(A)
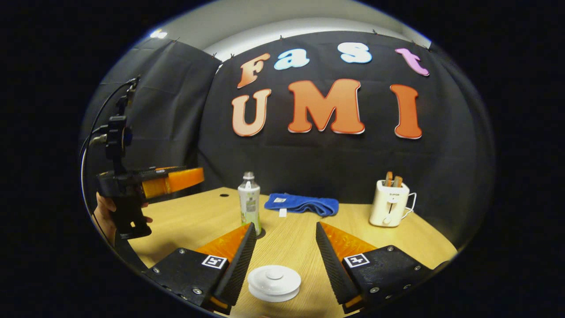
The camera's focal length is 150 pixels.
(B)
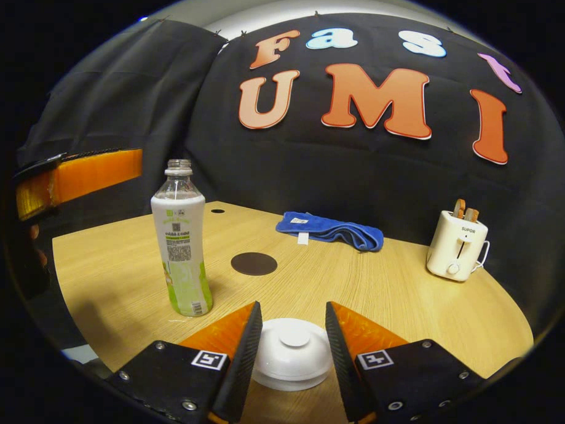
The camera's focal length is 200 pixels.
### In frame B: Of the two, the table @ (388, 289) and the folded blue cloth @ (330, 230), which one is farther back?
The folded blue cloth.

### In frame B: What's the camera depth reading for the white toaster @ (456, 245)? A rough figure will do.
299 mm.

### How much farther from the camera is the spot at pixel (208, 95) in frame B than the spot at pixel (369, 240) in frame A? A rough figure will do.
566 mm.

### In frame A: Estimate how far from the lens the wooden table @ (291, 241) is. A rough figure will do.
355 mm.

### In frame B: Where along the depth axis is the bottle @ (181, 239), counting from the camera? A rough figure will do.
175 mm.

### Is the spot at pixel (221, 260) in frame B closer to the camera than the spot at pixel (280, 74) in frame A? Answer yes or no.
Yes.

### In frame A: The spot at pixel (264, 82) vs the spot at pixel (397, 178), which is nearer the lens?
The spot at pixel (397, 178).

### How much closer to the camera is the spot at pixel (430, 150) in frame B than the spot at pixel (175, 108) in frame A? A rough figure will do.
365 mm.

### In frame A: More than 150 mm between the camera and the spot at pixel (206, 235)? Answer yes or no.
Yes.

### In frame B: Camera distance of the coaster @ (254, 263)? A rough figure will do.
390 mm.

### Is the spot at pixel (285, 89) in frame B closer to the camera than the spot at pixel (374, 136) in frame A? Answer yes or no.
No.

